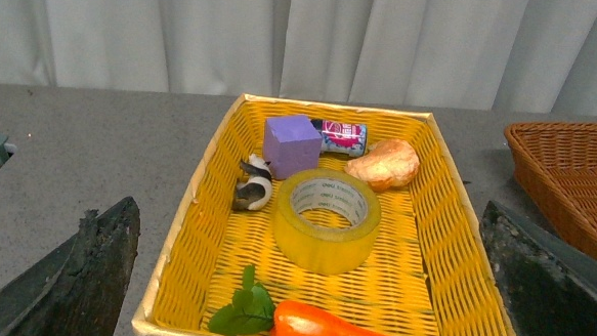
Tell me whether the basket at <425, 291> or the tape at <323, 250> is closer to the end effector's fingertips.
tape
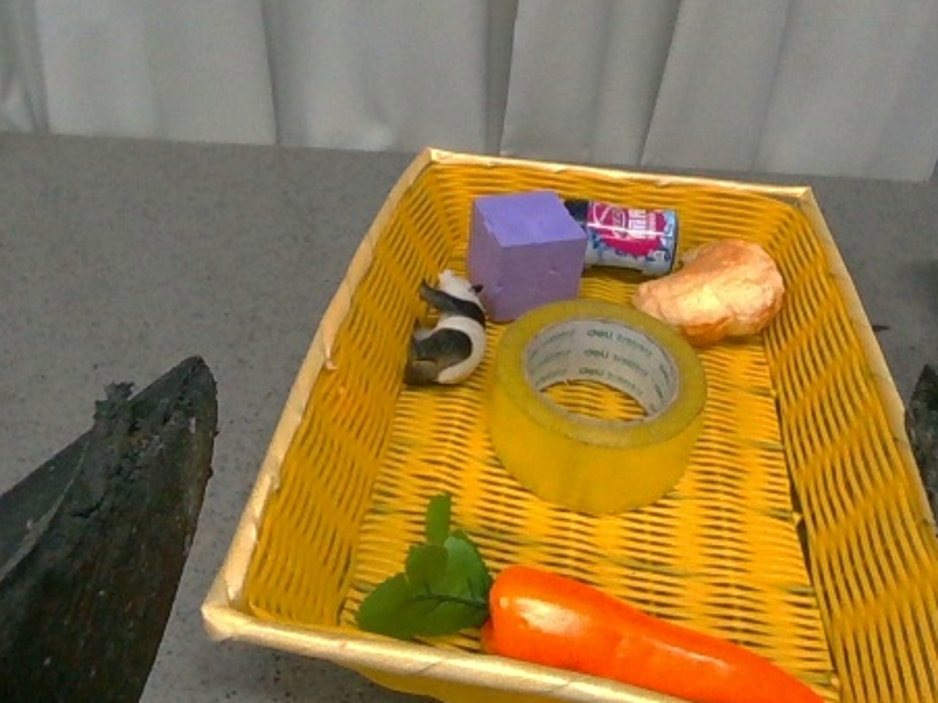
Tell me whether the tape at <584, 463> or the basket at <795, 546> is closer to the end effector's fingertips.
tape
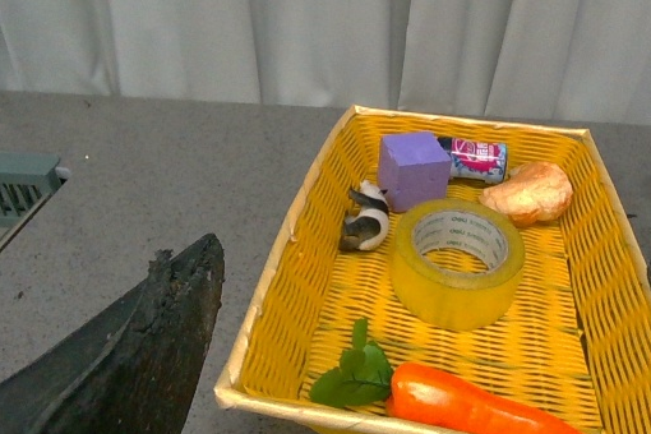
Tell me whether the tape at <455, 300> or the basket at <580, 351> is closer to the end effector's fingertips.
tape
